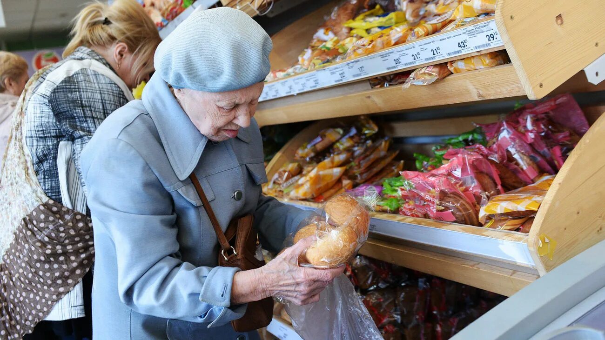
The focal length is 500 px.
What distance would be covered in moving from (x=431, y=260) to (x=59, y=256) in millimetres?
1374

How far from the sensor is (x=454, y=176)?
1.66 m

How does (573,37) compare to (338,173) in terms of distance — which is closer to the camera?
(573,37)

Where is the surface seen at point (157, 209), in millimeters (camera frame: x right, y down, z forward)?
(-363, 99, 1241)

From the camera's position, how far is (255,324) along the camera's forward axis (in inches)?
56.6

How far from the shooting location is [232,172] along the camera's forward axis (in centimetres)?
144

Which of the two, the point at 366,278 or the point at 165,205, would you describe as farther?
the point at 366,278

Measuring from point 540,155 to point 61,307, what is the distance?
185 cm

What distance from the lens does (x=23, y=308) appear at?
195 cm

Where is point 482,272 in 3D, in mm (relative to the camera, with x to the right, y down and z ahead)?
(519, 296, 1428)

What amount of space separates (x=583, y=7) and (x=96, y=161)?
4.21 feet

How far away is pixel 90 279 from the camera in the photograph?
1973mm

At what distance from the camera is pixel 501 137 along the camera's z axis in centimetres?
174

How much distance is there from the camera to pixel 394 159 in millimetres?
2545

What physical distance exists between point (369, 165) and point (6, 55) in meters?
3.22

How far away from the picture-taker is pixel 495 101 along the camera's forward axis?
6.75 feet

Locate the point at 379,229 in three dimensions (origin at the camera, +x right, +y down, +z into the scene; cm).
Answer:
(27, 21, 175)

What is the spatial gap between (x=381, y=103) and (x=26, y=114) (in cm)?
131

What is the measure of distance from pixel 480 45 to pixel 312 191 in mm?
1239

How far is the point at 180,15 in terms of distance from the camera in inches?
106

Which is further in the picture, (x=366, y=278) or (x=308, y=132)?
(x=308, y=132)

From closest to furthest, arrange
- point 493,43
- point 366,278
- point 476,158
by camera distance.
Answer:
point 493,43
point 476,158
point 366,278

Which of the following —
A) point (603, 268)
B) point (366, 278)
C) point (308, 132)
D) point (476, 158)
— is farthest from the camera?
point (308, 132)
